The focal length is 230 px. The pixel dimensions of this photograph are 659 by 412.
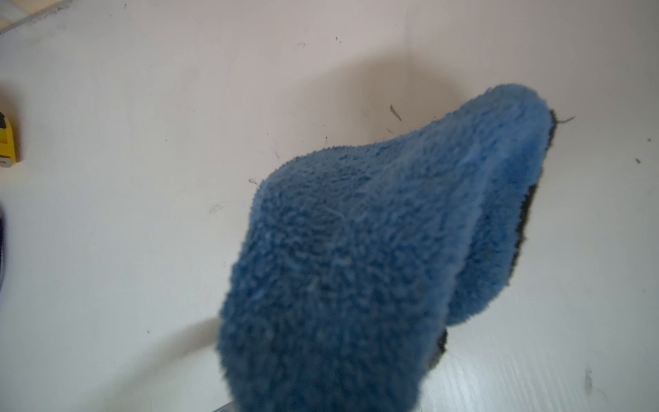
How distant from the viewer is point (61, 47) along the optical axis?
0.219m

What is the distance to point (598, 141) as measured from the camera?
15.2cm

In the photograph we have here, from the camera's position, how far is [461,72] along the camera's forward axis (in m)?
0.170

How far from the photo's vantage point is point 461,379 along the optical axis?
14.8 centimetres

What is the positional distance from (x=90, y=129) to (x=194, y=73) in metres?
0.105

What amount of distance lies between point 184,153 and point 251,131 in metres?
0.060

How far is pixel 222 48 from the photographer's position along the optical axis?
7.74 inches

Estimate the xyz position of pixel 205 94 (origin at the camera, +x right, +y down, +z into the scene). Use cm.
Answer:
(-10.9, -8.4, 19.3)

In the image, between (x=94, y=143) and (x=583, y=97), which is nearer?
(x=583, y=97)

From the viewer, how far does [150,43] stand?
0.206 m

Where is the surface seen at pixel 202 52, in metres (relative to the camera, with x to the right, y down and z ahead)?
(-0.114, -0.120, 0.199)

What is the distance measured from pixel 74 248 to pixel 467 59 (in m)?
0.341

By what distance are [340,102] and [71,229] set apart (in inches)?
9.64

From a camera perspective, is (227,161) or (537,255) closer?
(537,255)

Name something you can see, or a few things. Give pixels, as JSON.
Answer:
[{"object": "rag", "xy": [357, 249]}]

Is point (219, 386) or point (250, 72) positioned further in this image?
point (250, 72)

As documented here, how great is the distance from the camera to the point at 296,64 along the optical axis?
0.187 meters

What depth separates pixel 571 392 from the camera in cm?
14.0
